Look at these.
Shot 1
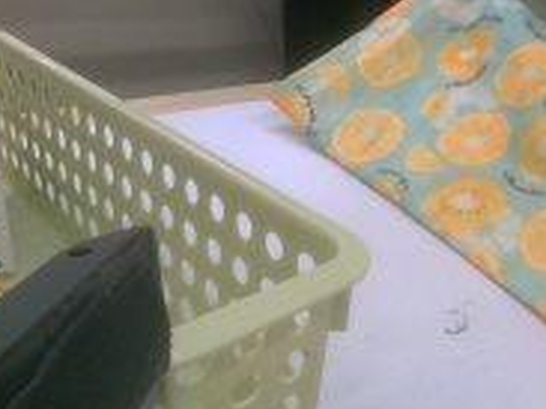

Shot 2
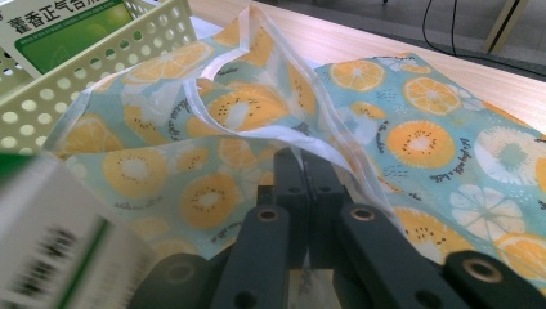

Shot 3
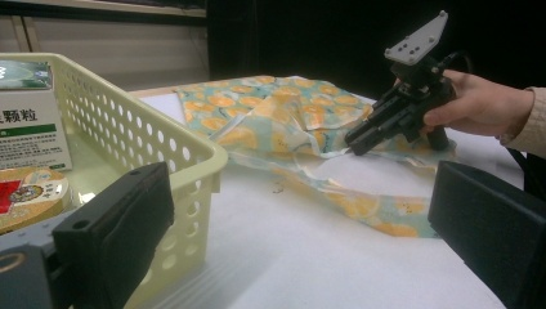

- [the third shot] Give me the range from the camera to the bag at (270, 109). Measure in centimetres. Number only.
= 30.0
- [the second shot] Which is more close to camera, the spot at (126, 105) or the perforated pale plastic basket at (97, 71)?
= spot at (126, 105)
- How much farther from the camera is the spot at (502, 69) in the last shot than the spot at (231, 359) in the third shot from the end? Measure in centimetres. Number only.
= 47.9
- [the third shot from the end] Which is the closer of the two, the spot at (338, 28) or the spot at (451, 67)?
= spot at (451, 67)
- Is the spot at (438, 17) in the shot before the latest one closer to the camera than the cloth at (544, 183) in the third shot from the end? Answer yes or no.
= no
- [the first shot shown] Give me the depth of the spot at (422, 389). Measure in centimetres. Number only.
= 23.6
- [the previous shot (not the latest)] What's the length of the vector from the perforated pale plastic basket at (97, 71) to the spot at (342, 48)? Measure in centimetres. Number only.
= 26.5
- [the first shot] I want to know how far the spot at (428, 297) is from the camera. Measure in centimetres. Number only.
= 29.1
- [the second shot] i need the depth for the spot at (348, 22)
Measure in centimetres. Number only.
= 143.2
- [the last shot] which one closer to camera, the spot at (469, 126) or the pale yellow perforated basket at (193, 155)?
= pale yellow perforated basket at (193, 155)
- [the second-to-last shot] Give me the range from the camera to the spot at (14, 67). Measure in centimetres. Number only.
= 35.0
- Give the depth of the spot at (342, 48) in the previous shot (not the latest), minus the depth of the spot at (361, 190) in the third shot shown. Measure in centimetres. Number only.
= 5.5
